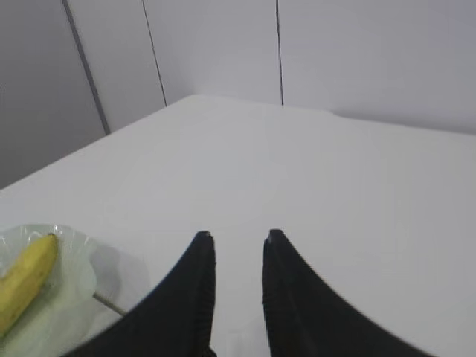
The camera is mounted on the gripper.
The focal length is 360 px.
wrist view, how much up or down to line the jaws with the banana at pixel column 26, row 282?
Answer: 22.1 centimeters down
In the left-right direction, how far is the banana at pixel column 26, row 282 from the fingers?
Answer: 23.3 centimeters to the left
Given the gripper's current pointing direction, how far ahead of the fingertips is the banana at pixel column 26, row 282?
Answer: About 22.9 centimeters
